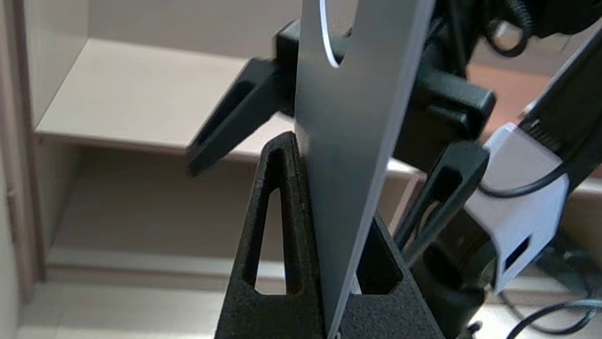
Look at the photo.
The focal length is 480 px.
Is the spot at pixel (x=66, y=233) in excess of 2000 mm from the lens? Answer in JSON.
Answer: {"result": false}
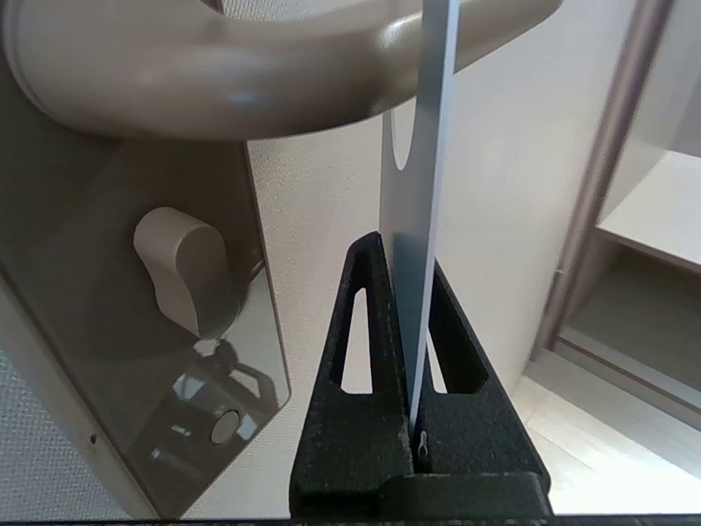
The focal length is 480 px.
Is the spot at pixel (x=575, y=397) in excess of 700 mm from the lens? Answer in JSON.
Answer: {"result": true}
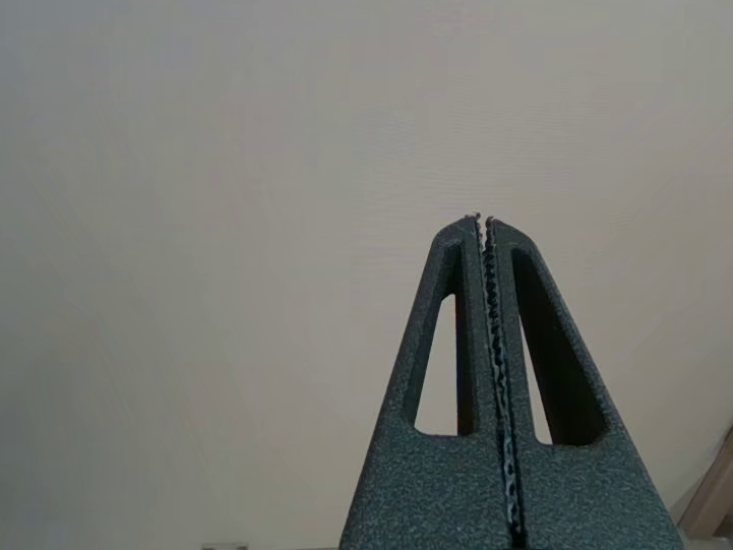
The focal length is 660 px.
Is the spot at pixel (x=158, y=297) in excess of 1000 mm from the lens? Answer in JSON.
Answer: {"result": false}
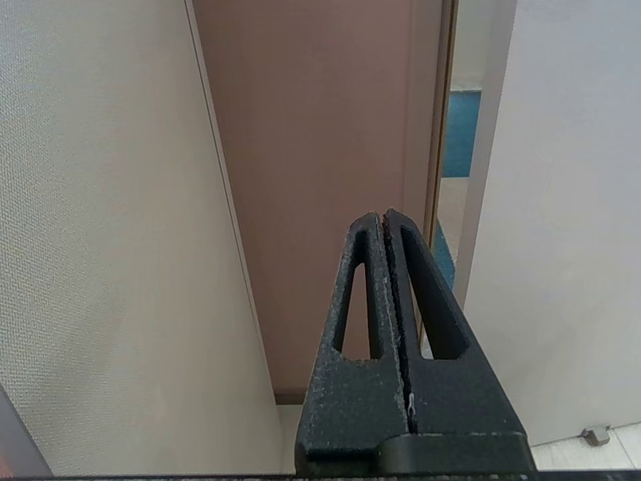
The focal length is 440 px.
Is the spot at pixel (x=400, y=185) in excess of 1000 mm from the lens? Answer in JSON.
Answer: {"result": false}
